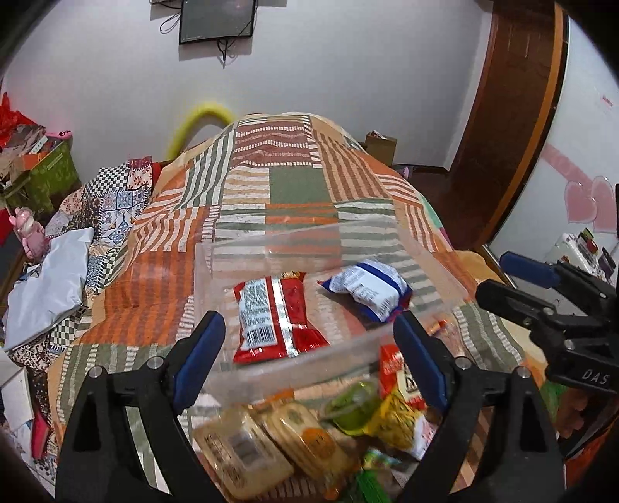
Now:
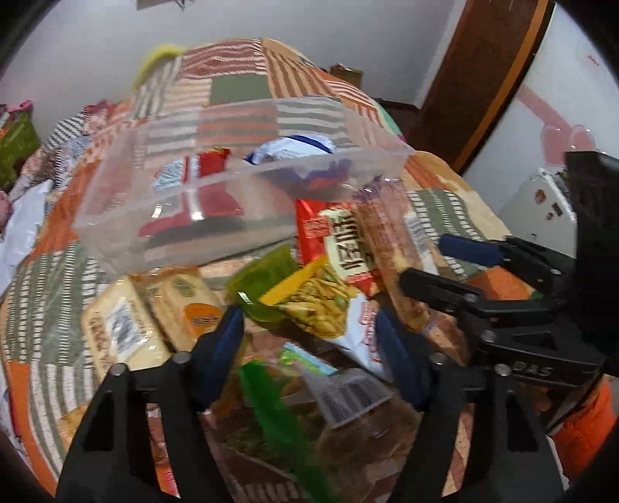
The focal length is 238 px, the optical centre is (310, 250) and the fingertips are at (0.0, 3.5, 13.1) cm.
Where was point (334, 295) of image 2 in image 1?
[406, 420]
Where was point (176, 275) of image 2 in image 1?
[286, 406]
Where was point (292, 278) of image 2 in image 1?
[381, 412]
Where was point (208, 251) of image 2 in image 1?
[301, 379]
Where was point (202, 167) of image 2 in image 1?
[285, 295]
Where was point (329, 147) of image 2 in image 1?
[398, 282]
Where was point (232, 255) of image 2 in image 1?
[321, 381]
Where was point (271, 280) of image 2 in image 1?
[365, 413]
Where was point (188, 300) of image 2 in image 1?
[301, 427]
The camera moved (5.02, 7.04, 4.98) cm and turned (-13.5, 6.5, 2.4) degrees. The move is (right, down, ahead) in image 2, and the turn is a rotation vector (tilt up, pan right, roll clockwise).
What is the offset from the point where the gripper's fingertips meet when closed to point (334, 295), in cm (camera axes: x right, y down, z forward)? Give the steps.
Match in image 1: (406, 420)
Lens distortion: too large to triangulate
Estimated depth ≈ 12.7 cm
Right of the camera = (x - centre x) * depth / focal length = (334 - 310) * 12.7 / 238 = 1.3 cm
Down from the camera = (y - centre y) * depth / focal length = (295 - 250) * 12.7 / 238 = 2.4 cm
From the fingertips = (right, down, depth) - fingertips = (1.3, 2.4, 12.7) - (0.0, 3.5, 13.1) = (1.3, -1.1, -0.4) cm
Between the fingers? maybe
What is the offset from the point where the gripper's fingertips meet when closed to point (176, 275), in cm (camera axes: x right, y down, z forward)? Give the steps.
Match in image 1: (286, 406)
Lens distortion: too large to triangulate
Estimated depth ≈ 13.2 cm
Right of the camera ≈ -8.4 cm
Down from the camera ≈ 1.6 cm
From the fingertips = (right, down, depth) - fingertips = (-8.4, 1.6, 13.2) - (0.0, 3.5, 13.1) = (-8.4, -1.9, 0.1) cm
Between the fingers? no
